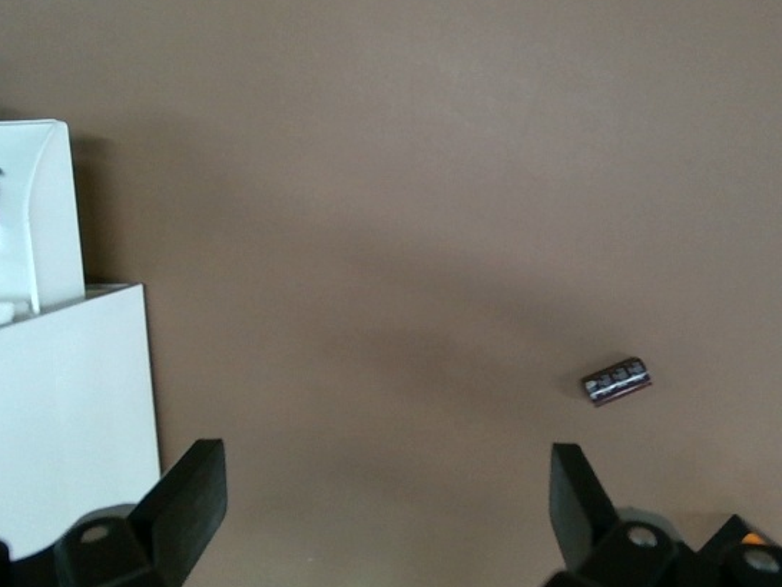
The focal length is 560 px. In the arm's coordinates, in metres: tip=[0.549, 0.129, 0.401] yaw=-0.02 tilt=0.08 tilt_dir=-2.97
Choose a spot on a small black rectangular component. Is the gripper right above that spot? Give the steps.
Small black rectangular component: pixel (622, 378)
Spot straight below the gripper: (447, 262)
Offset right in the picture ≈ 0.173 m
Offset up in the picture ≈ -0.114 m
Picture right, in the arm's axes = (cos(yaw), sin(yaw)) = (cos(-0.02), sin(-0.02)) = (1.000, -0.020)
Picture up, in the arm's axes = (-sin(yaw), cos(yaw)) = (0.020, 1.000)
Move = offset right · picture right + offset up · picture up = 0.173 · (1.000, -0.020) + (-0.114) · (0.020, 1.000) = (0.171, -0.117) m
New position = tip + move = (0.549, 0.129) + (0.171, -0.117) = (0.720, 0.012) m
Length of the move = √(0.171² + (-0.117)²) = 0.207 m
Lined up (within 0.02 m)? 0.207 ≥ 0.02, so no
